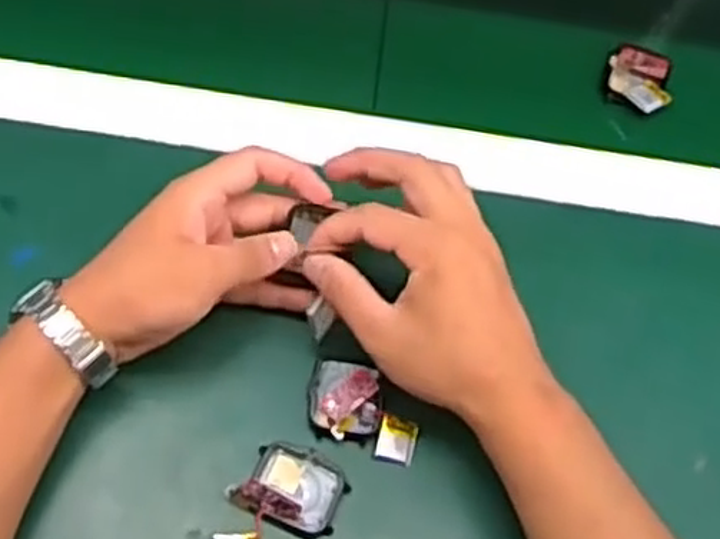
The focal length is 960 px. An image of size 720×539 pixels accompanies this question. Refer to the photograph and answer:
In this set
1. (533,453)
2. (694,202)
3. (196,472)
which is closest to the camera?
(533,453)

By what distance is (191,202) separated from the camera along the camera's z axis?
45.4 centimetres

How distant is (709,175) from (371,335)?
27.5cm

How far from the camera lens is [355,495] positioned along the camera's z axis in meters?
0.48

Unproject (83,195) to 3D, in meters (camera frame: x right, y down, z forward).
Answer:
(-0.155, -0.042, 0.531)

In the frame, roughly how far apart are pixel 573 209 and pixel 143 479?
0.29 metres

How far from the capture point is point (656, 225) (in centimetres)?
57.1

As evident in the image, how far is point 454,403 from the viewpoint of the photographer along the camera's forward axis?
1.441ft

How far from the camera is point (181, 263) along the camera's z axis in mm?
442

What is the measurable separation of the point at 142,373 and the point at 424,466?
15.1cm

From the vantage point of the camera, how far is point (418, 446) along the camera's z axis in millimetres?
486

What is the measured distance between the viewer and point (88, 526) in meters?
0.45

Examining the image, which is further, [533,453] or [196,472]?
[196,472]

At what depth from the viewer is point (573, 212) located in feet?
1.89

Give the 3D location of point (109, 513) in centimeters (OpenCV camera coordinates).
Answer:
(-12.1, 11.8, 45.7)

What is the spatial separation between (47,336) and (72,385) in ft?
0.08

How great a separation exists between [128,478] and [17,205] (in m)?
0.17

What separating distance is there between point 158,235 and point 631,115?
1.046ft

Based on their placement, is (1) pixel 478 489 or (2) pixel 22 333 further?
(1) pixel 478 489

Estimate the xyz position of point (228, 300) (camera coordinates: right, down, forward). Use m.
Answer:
(-0.070, 0.017, 0.511)

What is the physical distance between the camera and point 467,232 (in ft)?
1.47

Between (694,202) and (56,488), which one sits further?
(694,202)

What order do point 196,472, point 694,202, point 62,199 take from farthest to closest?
point 694,202
point 62,199
point 196,472
